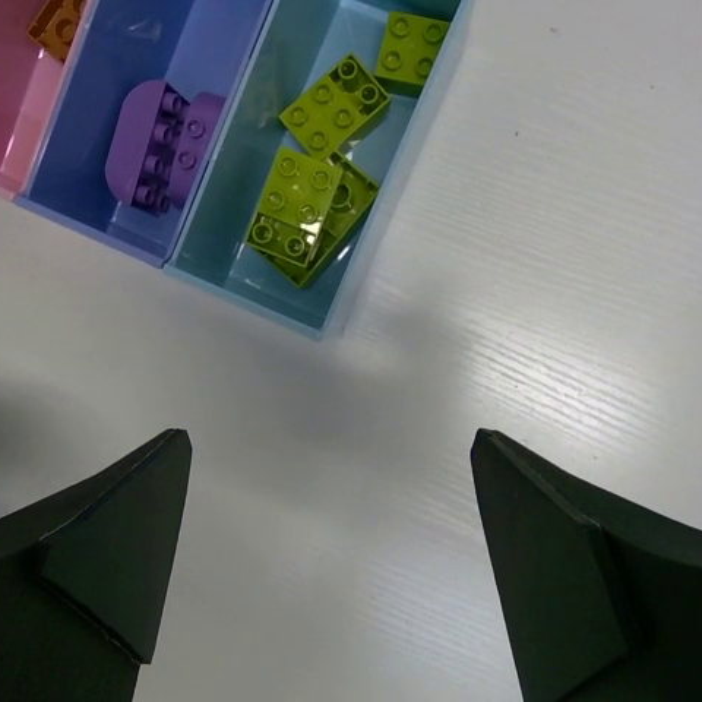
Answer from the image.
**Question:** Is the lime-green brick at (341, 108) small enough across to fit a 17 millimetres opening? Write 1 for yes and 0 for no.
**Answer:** 0

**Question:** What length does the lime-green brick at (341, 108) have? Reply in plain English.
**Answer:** 48 millimetres end to end.

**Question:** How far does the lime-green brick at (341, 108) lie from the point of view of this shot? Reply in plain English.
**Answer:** 277 millimetres or so.

